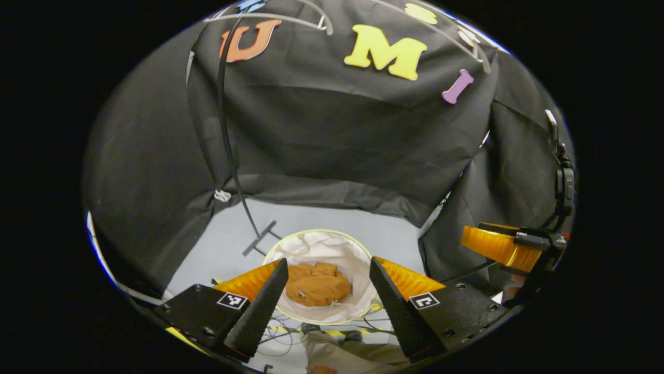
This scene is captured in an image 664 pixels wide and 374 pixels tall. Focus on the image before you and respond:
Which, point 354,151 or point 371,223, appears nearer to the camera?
point 354,151

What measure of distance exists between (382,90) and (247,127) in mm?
659

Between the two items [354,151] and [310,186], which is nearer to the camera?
[354,151]

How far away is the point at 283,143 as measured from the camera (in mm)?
780

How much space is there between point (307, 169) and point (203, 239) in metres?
0.878

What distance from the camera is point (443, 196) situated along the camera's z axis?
3.173 feet

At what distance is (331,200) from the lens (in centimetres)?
107.8

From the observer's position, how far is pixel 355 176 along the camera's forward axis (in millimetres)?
964

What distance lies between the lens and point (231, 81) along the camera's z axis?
48.7 centimetres

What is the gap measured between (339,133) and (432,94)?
0.514 meters

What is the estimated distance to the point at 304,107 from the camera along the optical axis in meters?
0.636

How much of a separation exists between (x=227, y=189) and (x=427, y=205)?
4.736 ft

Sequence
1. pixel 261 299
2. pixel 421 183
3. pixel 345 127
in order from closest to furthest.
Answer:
pixel 261 299, pixel 345 127, pixel 421 183

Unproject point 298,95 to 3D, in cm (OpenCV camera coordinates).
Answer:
(-14.3, -45.6, 58.7)

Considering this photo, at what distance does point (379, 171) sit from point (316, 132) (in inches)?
17.21

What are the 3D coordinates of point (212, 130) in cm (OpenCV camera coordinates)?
(-64.4, -36.9, 67.0)

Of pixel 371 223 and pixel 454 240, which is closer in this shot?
pixel 454 240

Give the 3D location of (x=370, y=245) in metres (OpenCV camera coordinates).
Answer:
(0.254, 0.408, 1.012)

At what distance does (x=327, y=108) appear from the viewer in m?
0.642

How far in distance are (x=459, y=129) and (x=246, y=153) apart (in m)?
1.197

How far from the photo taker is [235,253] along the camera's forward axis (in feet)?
2.665

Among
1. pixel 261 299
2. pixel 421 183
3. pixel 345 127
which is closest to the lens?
pixel 261 299

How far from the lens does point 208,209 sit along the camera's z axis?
917 millimetres
